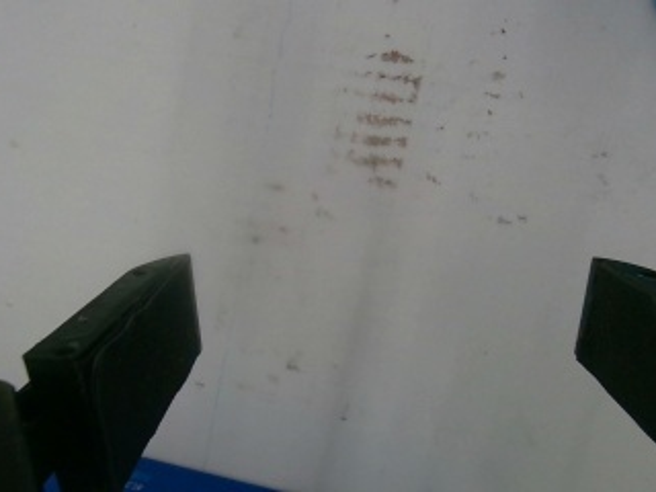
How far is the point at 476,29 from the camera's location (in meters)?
0.229

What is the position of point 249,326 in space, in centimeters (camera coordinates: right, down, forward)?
(-4.6, 4.7, 26.0)

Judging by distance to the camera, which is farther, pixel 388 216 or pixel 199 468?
pixel 199 468

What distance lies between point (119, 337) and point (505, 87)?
0.227 metres

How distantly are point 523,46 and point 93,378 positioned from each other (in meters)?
0.245

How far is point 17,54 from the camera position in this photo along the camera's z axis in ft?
0.860

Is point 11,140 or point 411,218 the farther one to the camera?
point 11,140

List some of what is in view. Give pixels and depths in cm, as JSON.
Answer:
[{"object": "smudges", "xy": [380, 117], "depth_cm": 24.0}]

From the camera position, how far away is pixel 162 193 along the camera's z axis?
0.259 m

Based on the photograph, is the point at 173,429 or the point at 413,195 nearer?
the point at 413,195

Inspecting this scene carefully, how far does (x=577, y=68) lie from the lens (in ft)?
0.736

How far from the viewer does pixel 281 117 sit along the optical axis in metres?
0.246

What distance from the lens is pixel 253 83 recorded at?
246mm

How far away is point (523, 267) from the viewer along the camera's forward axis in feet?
0.779

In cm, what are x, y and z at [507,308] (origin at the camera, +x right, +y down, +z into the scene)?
(9.9, 3.4, 24.1)

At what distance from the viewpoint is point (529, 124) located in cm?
23.0

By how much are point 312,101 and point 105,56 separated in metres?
0.122

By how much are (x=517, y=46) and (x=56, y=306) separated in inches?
11.94
